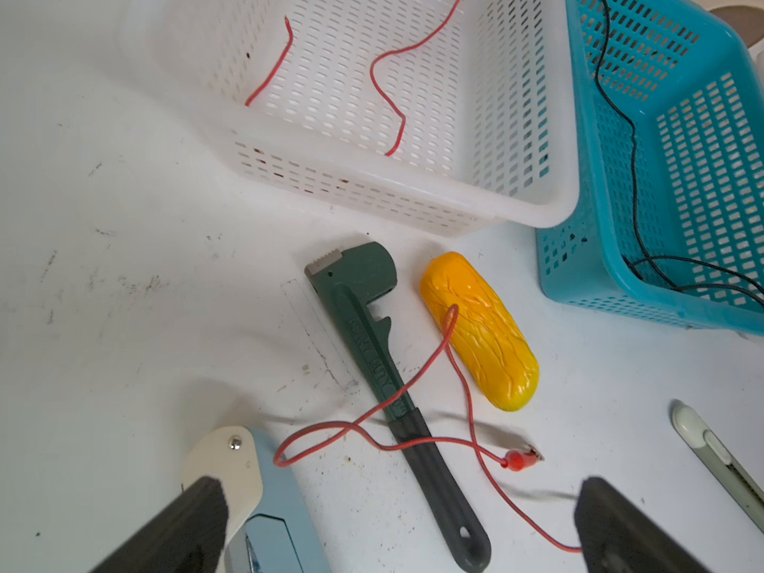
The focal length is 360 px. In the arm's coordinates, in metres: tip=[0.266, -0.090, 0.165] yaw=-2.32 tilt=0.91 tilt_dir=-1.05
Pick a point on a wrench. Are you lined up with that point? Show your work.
Wrench: pixel (372, 352)
Where the gripper would land if lowered vertically: (311, 472)
Error right in the picture ≈ 0.034 m
Error up in the picture ≈ 0.072 m
Picture right, in the arm's axes = (cos(yaw), sin(yaw)) = (cos(-2.32), sin(-2.32)) = (-0.681, -0.732)
Picture up, in the arm's axes = (-sin(yaw), cos(yaw)) = (0.732, -0.681)
Move = error right × picture right + error up × picture up = 0.034 × (-0.681, -0.732) + 0.072 × (0.732, -0.681) = (0.030, -0.074) m
Target = tip + move = (0.266, -0.090) + (0.030, -0.074) = (0.296, -0.164) m
Distance to move = √(0.030² + (-0.074)²) = 0.080 m
Lined up (within 0.02 m)? 0.080 ≥ 0.02, so no
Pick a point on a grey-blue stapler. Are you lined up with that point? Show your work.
Grey-blue stapler: pixel (273, 529)
Where the gripper would land if lowered vertically: (311, 472)
Error right in the picture ≈ -0.021 m
Error up in the picture ≈ -0.023 m
Picture right, in the arm's axes = (cos(yaw), sin(yaw)) = (cos(-2.32), sin(-2.32)) = (-0.681, -0.732)
Picture up, in the arm's axes = (-sin(yaw), cos(yaw)) = (0.732, -0.681)
Move = error right × picture right + error up × picture up = -0.021 × (-0.681, -0.732) + (-0.023) × (0.732, -0.681) = (-0.003, 0.031) m
Target = tip + move = (0.266, -0.090) + (-0.003, 0.031) = (0.263, -0.059) m
Distance to move = √((-0.003)² + 0.031²) = 0.031 m
Lined up (within 0.02 m)? 0.031 ≥ 0.02, so no
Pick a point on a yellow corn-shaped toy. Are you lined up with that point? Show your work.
Yellow corn-shaped toy: pixel (480, 330)
Where the gripper would land if lowered vertically: (311, 472)
Error right in the picture ≈ 0.103 m
Error up in the picture ≈ 0.086 m
Picture right, in the arm's axes = (cos(yaw), sin(yaw)) = (cos(-2.32), sin(-2.32)) = (-0.681, -0.732)
Picture up, in the arm's axes = (-sin(yaw), cos(yaw)) = (0.732, -0.681)
Move = error right × picture right + error up × picture up = 0.103 × (-0.681, -0.732) + 0.086 × (0.732, -0.681) = (-0.007, -0.134) m
Target = tip + move = (0.266, -0.090) + (-0.007, -0.134) = (0.259, -0.224) m
Distance to move = √((-0.007)² + (-0.134)²) = 0.134 m
Lined up (within 0.02 m)? 0.134 ≥ 0.02, so no
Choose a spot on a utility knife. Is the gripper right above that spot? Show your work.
Utility knife: pixel (730, 475)
Where the gripper would land if lowered vertically: (311, 472)
Error right in the picture ≈ 0.374 m
Error up in the picture ≈ -0.009 m
Picture right, in the arm's axes = (cos(yaw), sin(yaw)) = (cos(-2.32), sin(-2.32)) = (-0.681, -0.732)
Picture up, in the arm's axes = (-sin(yaw), cos(yaw)) = (0.732, -0.681)
Move = error right × picture right + error up × picture up = 0.374 × (-0.681, -0.732) + (-0.009) × (0.732, -0.681) = (-0.261, -0.268) m
Target = tip + move = (0.266, -0.090) + (-0.261, -0.268) = (0.005, -0.358) m
Distance to move = √((-0.261)² + (-0.268)²) = 0.374 m
Lined up (within 0.02 m)? 0.374 ≥ 0.02, so no
